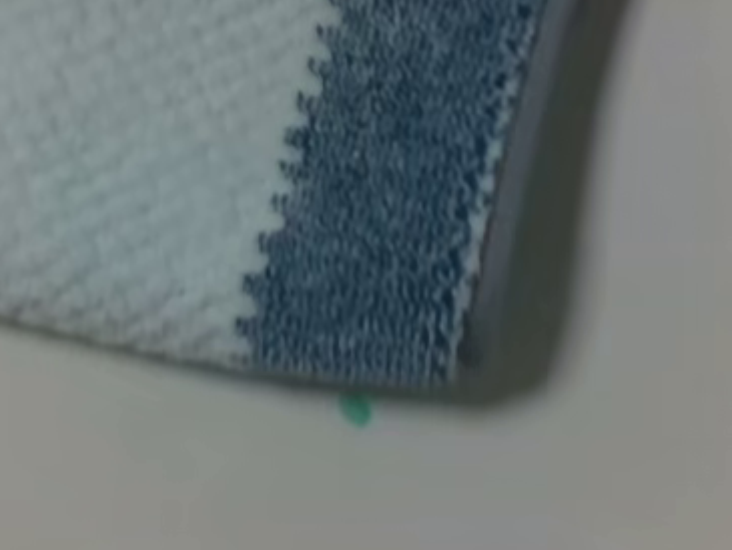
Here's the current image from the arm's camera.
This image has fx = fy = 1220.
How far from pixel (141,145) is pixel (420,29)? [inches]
approx. 2.7 inches
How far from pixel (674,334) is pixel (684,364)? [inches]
approx. 0.3 inches
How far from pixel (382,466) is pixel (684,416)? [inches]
approx. 2.8 inches
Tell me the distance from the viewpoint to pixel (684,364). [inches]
approx. 11.6 inches
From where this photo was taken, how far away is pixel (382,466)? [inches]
approx. 11.7 inches
